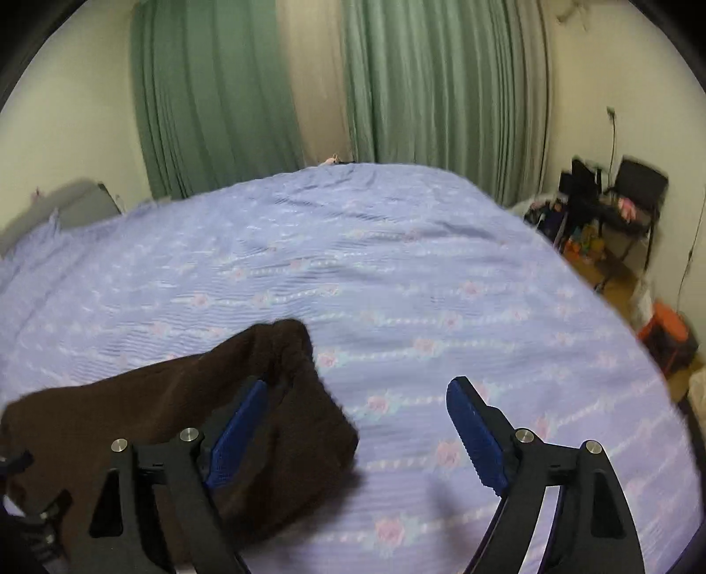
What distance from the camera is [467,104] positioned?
140.7 cm

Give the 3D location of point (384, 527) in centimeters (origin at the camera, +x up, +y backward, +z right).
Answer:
(-13.8, -12.5, 1.8)

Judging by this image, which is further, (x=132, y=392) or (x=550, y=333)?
(x=550, y=333)

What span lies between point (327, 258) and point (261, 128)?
171.2 cm

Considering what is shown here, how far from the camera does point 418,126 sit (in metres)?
1.501

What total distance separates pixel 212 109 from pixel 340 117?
94.4 centimetres

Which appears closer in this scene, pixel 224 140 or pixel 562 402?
pixel 562 402

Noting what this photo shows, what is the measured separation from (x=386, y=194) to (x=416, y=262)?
0.350 meters

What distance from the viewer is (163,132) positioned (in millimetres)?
1355

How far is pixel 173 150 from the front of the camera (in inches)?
57.87

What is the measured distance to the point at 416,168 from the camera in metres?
0.990

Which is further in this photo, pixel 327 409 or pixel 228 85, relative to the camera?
pixel 228 85

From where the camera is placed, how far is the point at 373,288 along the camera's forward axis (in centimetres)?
31.7

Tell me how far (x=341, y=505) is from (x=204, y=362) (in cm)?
15.1

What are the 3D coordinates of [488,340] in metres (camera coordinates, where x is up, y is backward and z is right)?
(-0.036, -0.246, 0.132)

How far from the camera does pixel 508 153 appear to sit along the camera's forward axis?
1599 mm

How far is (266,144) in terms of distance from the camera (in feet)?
5.197
